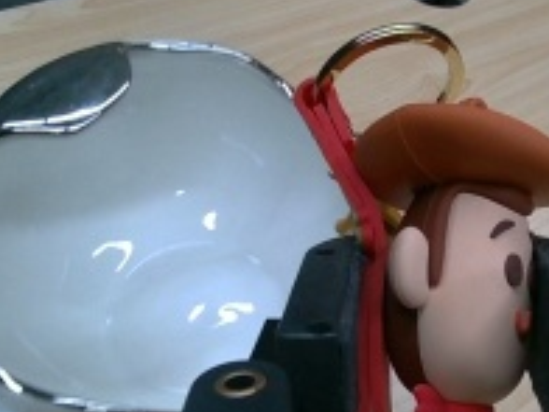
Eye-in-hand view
pixel (435, 354) depth from viewpoint (cm) = 9
pixel (471, 348) camera range (cm) = 9
the cowboy-doll keychain located at (463, 295) distance to camera (cm) = 9
range pixel (284, 390) to pixel (415, 220) (cm) = 4
pixel (359, 183) vs pixel (284, 390) nearer camera = pixel (284, 390)
camera depth of pixel (415, 220) (cm) = 10
dist pixel (435, 354) to pixel (359, 183) (cm) = 4
